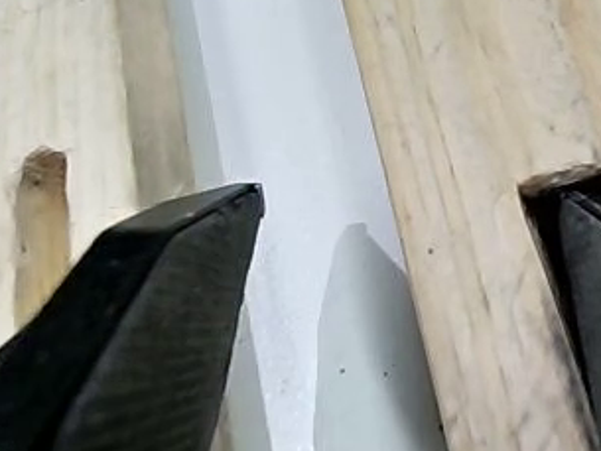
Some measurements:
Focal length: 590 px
Question: Would you say the surface at column 456, row 168 is behind the surface at column 87, row 288, depth-wise, from the camera's view?
Answer: yes

Question: How far is the surface at column 523, row 388 from where the picture was taken? A rough figure will do.
Answer: 84mm

Question: How long would a straight line from the surface at column 509, row 26 to the surface at column 87, row 288 be? A rough figure will do.
Answer: 79mm

Question: Estimate the camera's range to the surface at column 586, row 121. A rough figure will do.
Answer: 90mm

Question: What distance is the surface at column 574, row 351 from the camera at? A rough figure will do.
Answer: 84mm

Question: I'm checking: the surface at column 509, row 26 further than 50mm from the camera?
Answer: yes

